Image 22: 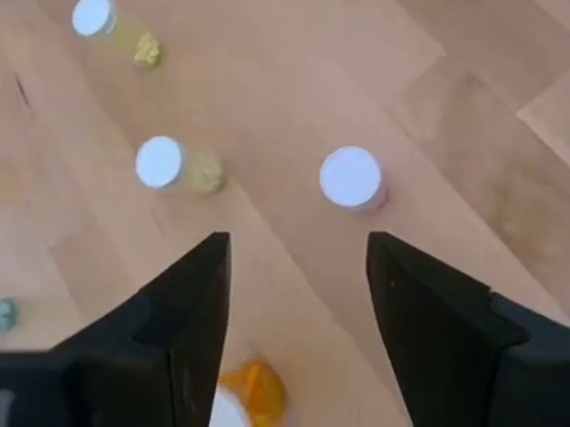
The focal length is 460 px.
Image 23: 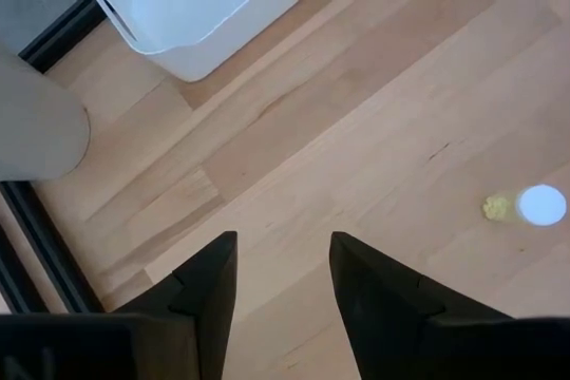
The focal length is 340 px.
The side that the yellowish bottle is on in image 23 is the right.
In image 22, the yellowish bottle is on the left.
